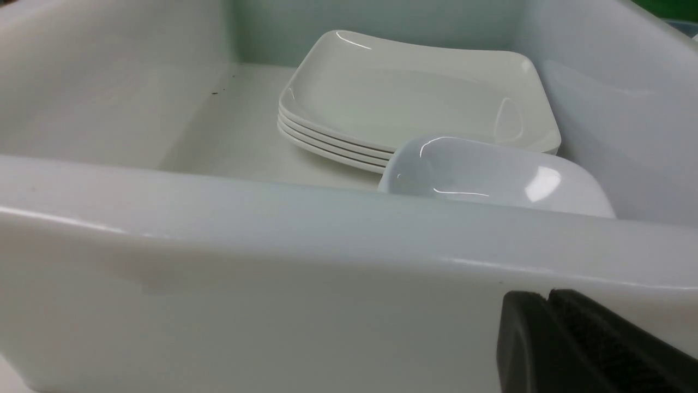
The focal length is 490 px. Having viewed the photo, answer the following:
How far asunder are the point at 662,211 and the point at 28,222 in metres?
0.315

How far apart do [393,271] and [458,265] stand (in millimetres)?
15

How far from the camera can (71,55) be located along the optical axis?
292 mm

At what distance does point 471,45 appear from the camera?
22.30 inches

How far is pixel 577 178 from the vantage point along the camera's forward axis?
0.294 meters

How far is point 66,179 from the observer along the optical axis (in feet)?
0.430

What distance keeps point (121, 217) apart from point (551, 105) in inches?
16.82

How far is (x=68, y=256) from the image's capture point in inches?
5.22

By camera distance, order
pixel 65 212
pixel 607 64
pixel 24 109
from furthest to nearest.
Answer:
pixel 607 64, pixel 24 109, pixel 65 212

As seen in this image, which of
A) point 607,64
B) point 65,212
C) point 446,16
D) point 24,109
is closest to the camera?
point 65,212

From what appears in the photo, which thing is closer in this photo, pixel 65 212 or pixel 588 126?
pixel 65 212

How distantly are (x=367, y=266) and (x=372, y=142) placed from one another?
26.4 cm

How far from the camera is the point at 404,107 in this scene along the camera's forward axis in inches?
18.26

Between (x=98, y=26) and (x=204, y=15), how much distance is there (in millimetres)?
175

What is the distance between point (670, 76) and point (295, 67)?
0.389 metres

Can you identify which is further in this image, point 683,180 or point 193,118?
point 193,118

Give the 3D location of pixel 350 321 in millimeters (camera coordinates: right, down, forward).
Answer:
(0, 33, 135)

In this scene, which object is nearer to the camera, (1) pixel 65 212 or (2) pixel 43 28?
(1) pixel 65 212

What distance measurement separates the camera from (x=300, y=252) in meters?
0.118

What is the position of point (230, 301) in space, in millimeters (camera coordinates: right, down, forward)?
(-34, 28, 138)

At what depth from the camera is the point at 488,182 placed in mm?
311

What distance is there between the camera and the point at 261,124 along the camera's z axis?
0.467 meters

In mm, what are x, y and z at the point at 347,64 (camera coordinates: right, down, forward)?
(-4, -145, 516)
